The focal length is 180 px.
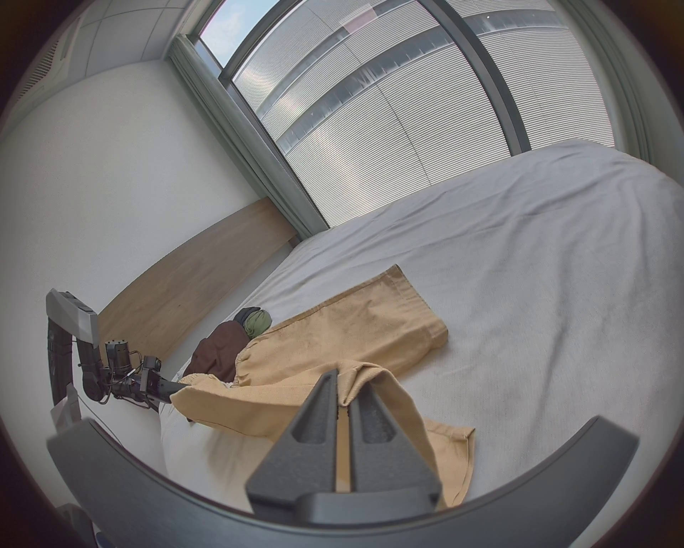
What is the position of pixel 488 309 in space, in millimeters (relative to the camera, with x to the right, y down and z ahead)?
(199, 48, 206)

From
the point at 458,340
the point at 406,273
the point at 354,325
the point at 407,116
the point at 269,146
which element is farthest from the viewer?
the point at 269,146

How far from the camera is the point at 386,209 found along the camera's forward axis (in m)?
0.93

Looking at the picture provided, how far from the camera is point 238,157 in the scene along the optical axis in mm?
1165

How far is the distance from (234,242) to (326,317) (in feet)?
3.25

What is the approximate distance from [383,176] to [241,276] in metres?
1.09

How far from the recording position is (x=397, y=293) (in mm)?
341

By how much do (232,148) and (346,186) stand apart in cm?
95.0

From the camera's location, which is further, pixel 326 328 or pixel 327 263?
pixel 327 263

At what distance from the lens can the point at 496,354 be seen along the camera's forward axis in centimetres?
15.8

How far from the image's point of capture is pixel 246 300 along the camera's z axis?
36.61 inches

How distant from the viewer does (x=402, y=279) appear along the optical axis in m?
0.37

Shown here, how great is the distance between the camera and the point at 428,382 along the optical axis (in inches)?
7.28

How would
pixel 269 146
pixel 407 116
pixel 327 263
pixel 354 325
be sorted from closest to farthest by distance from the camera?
pixel 354 325, pixel 327 263, pixel 407 116, pixel 269 146

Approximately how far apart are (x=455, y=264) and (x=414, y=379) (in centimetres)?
22.6

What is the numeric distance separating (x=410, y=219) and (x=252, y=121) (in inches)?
54.99

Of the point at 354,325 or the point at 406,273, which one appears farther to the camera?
the point at 406,273

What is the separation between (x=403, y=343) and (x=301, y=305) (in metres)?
0.38

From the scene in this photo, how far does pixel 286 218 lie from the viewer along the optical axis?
1415 millimetres

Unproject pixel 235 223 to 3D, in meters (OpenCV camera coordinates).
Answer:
(-0.708, -0.336, 1.110)

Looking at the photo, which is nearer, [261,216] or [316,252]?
[316,252]

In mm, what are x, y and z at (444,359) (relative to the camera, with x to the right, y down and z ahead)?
(126, 103, 196)

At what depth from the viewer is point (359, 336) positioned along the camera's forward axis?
0.29 meters
